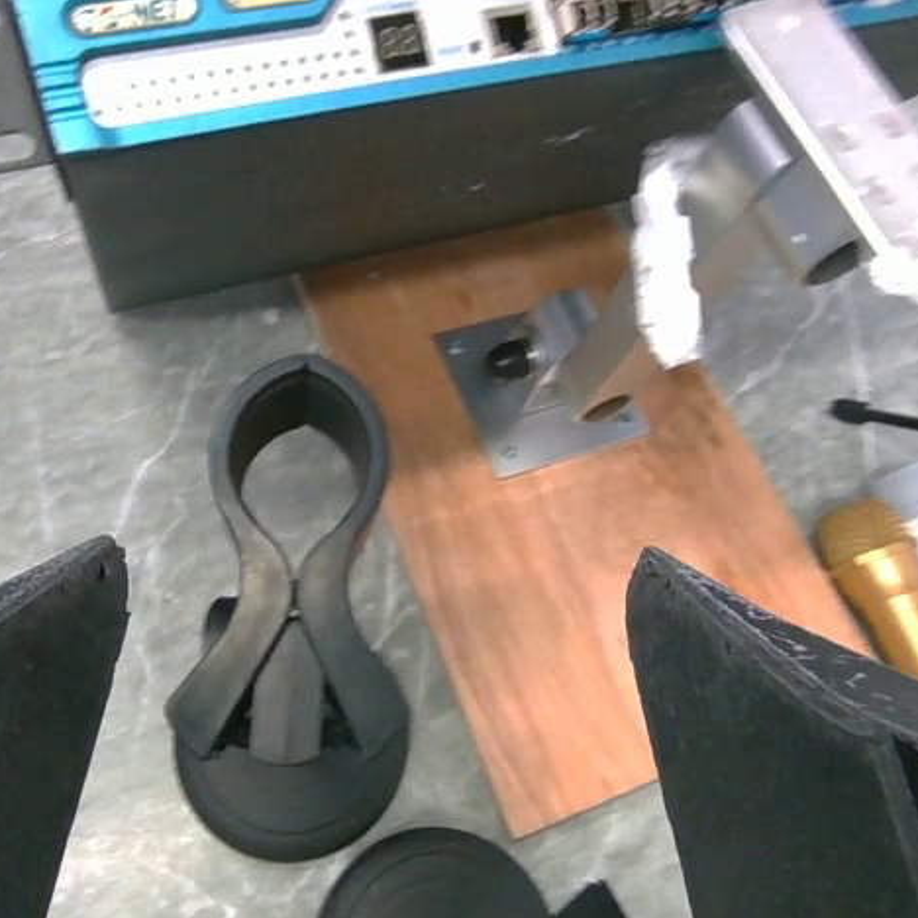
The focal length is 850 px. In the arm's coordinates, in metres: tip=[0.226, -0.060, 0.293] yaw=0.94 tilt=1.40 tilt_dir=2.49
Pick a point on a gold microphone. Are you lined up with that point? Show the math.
Gold microphone: at (899, 595)
Where the gripper would land if lowered straight down: (350, 644)
Gap right in the image ≈ 0.301 m
Gap up in the image ≈ 0.101 m
Image right, in the arm's axes = (cos(yaw), sin(yaw)) = (cos(0.94), sin(0.94)) = (0.590, 0.808)
Image up, in the arm's axes = (-sin(yaw), cos(yaw)) = (-0.808, 0.590)
Move = gap right × image right + gap up × image up = 0.301 × (0.590, 0.808) + 0.101 × (-0.808, 0.590) = (0.096, 0.303) m
New position = tip + move = (0.226, -0.060) + (0.096, 0.303) = (0.322, 0.243) m
Length of the move = √(0.096² + 0.303²) = 0.318 m
Lined up (within 0.02 m)? 0.318 ≥ 0.02, so no
